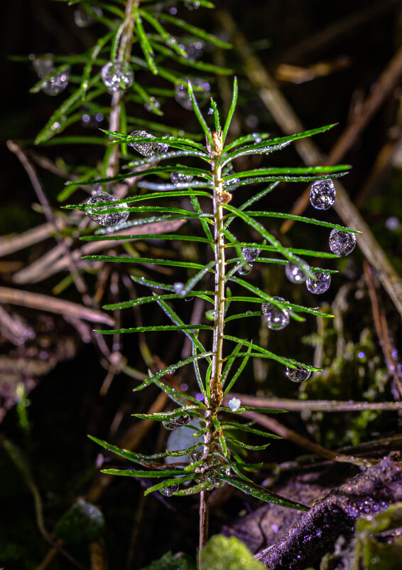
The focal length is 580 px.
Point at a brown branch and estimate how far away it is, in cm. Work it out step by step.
Pixel: (304, 441)
Opposite edges: (241, 414), (372, 464)
Span in pixels = √((372 − 241)² + (464 − 414)²) = 140 px
Physical span ≈ 1.4 cm
Depth = focal length × physical span / span in pixels = 580 × 1.4 / 140 = 5.8 cm
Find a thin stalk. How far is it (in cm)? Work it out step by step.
Pixel: (216, 328)
Opposite edges: (199, 566), (220, 136)
Span in pixels = √((220 − 199)² + (566 − 136)²) = 431 px
Physical span ≈ 3.4 cm
Depth = focal length × physical span / span in pixels = 580 × 3.4 / 431 = 4.6 cm
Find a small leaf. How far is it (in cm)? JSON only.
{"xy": [262, 493], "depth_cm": 4.5}
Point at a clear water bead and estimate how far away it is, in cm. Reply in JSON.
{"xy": [105, 216], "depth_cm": 4.6}
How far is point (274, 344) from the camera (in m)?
0.070
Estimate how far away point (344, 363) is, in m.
0.065
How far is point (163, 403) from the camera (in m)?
0.067
